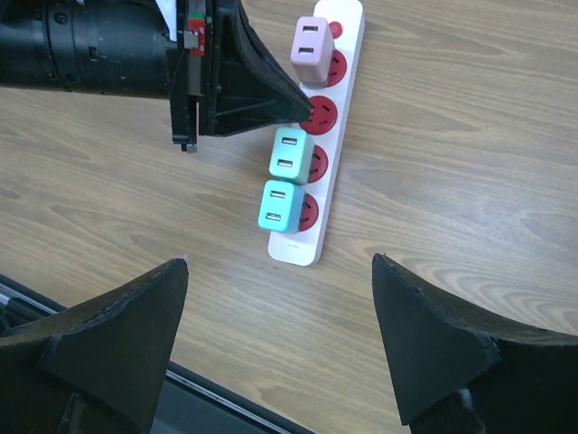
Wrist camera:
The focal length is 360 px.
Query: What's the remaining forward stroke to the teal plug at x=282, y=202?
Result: 11.1cm
